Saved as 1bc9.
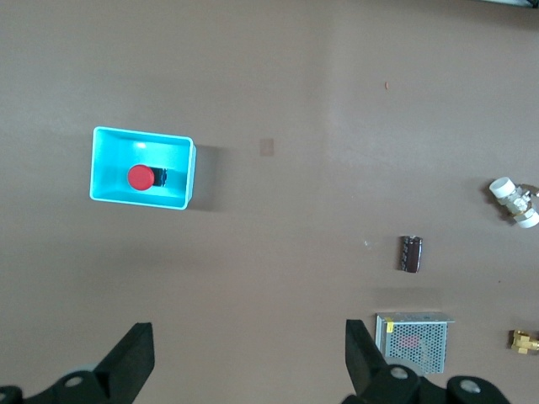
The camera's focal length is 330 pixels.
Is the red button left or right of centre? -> left
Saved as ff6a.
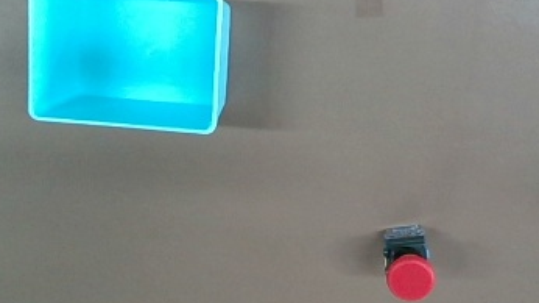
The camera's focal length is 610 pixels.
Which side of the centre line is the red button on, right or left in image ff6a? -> right
